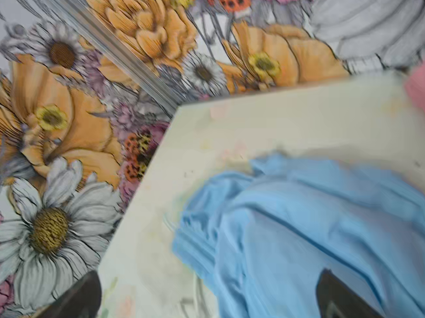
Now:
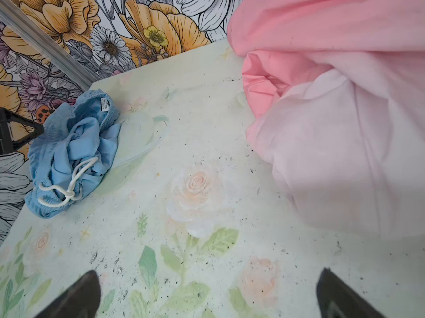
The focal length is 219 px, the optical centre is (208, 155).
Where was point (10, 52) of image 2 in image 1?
[105, 81]
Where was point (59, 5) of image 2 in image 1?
[154, 31]
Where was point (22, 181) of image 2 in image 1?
[110, 212]
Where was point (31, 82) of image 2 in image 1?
[122, 110]
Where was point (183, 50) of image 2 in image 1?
[300, 81]
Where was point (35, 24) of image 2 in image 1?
[128, 50]
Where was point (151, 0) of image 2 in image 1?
[270, 22]
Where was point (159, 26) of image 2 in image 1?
[273, 52]
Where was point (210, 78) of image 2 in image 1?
[362, 146]
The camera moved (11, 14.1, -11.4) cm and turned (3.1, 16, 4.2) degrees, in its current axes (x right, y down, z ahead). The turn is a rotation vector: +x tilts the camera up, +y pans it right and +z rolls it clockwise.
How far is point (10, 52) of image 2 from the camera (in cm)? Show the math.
Same point in image 1: (105, 81)
Lens distortion: small, but non-square pixels can throw off triangulation
Estimated depth: about 61.5 cm
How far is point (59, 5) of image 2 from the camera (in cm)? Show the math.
Same point in image 1: (154, 31)
Lens distortion: small, but non-square pixels can throw off triangulation
Estimated depth: about 56.3 cm
